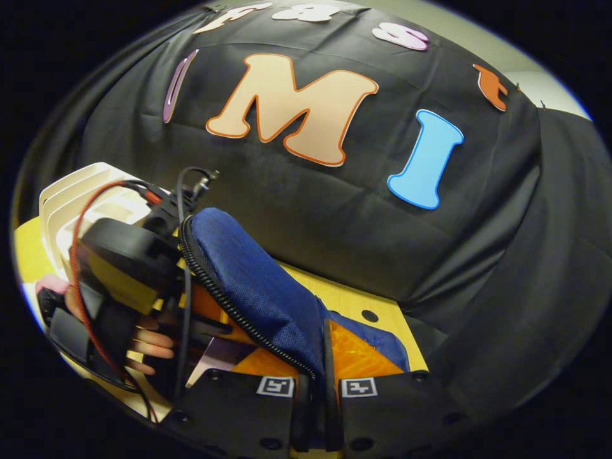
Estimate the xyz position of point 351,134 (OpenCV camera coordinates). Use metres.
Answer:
(0.103, -0.255, 0.422)

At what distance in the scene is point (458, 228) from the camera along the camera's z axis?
1.555 ft

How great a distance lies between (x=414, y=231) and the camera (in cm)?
49.2

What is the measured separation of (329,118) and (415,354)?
2.237 feet

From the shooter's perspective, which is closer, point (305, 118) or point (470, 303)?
point (305, 118)

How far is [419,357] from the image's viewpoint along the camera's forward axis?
0.35 metres

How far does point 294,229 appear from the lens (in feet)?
1.75

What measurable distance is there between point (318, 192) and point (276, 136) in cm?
18.9

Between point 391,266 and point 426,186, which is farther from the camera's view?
point 391,266

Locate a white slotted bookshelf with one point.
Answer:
[71,197]

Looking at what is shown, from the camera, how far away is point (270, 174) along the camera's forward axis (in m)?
0.48

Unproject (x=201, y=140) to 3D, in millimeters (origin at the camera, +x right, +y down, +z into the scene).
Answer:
(-300, -284, 468)

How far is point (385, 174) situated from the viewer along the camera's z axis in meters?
0.45

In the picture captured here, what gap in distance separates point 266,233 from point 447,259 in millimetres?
550

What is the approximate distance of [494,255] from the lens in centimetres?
48.5

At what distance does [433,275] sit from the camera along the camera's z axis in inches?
21.08

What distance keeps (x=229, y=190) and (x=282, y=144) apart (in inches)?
7.80

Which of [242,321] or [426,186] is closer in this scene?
[242,321]
